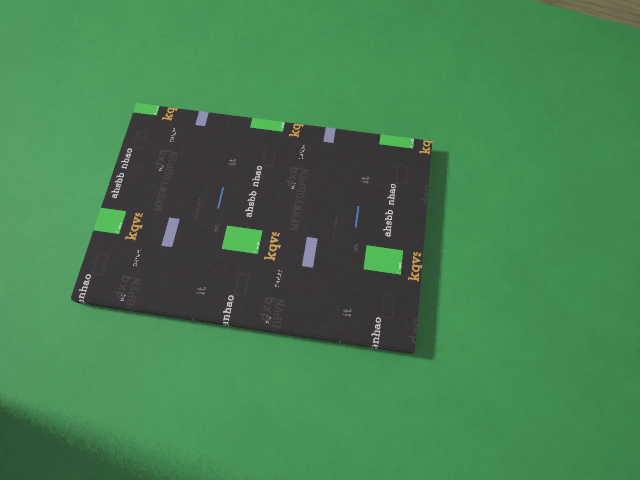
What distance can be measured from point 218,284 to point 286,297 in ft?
0.132

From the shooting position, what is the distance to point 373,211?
0.967ft

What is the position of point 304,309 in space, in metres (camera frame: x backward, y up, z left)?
(-0.274, -0.039, 0.009)

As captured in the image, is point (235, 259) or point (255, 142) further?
point (255, 142)

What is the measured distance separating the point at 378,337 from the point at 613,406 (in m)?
0.133

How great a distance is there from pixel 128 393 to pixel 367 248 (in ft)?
0.515

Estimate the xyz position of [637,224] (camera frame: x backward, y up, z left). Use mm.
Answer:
(-301, 10, -198)

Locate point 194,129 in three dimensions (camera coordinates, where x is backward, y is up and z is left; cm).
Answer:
(-31.5, 7.2, 8.2)

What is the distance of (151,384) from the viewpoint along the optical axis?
0.269 meters

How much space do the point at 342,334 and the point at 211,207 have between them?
11.0cm

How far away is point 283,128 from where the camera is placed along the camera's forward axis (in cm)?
31.5

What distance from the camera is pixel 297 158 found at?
12.11 inches

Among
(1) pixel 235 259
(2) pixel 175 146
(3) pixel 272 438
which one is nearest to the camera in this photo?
(3) pixel 272 438

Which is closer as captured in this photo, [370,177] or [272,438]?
[272,438]

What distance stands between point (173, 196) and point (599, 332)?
0.264 m

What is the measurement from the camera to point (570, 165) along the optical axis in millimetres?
316

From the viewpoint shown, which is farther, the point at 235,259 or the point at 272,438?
the point at 235,259

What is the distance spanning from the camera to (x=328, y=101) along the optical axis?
1.094ft

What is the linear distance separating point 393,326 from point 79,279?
18.3 cm

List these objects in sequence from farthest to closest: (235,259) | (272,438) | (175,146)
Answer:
1. (175,146)
2. (235,259)
3. (272,438)

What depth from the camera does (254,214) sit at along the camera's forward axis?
0.966 feet

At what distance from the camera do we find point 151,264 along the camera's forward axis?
0.284 metres

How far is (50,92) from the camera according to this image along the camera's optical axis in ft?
1.105
